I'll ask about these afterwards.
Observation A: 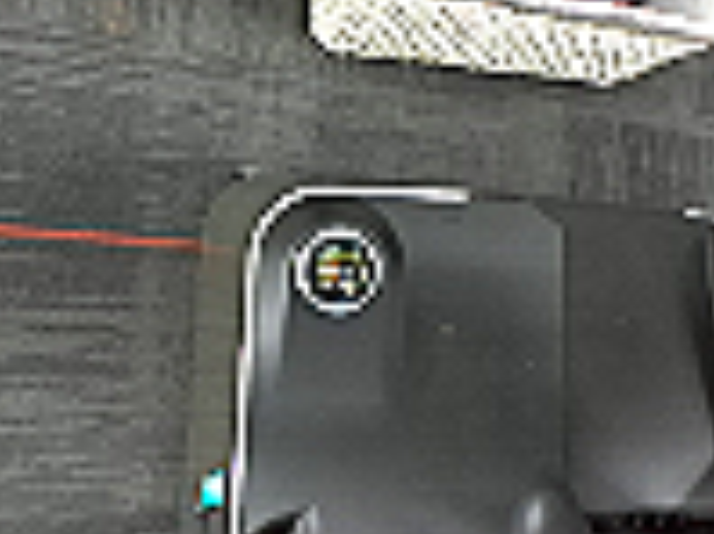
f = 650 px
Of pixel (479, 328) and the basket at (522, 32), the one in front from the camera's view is pixel (479, 328).
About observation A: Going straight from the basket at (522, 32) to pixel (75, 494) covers 619 millimetres.
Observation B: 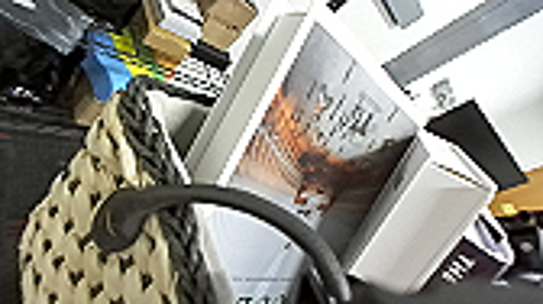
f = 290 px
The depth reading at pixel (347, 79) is 199 millimetres.
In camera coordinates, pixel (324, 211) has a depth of 238 millimetres.
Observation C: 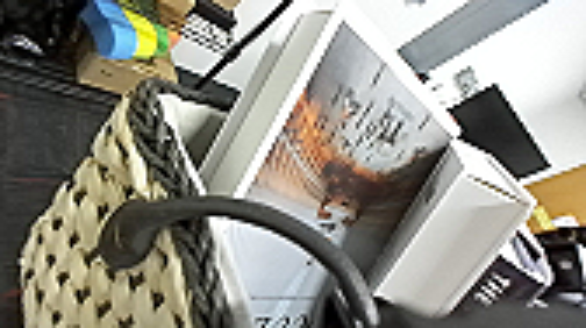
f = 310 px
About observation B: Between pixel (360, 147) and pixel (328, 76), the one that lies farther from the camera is pixel (360, 147).
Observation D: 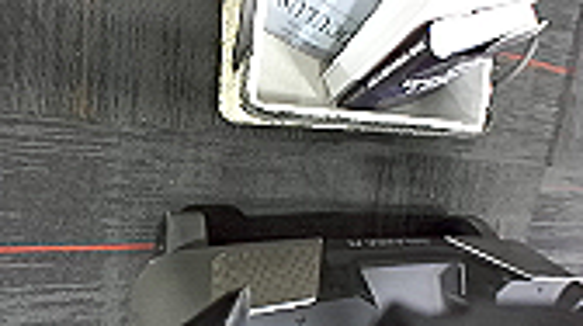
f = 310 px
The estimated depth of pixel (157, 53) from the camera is 460 millimetres.
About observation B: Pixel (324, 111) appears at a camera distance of 203 millimetres.
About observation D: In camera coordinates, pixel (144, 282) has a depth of 330 millimetres.
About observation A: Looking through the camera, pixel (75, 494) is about 629 millimetres away.
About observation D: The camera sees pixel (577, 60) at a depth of 814 millimetres.
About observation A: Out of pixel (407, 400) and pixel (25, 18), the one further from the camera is pixel (25, 18).
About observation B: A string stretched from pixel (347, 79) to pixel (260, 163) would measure 83 millimetres.
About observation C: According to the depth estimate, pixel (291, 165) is 198 millimetres from the camera.
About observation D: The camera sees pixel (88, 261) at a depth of 471 millimetres.
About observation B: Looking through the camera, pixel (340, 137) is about 216 millimetres away.
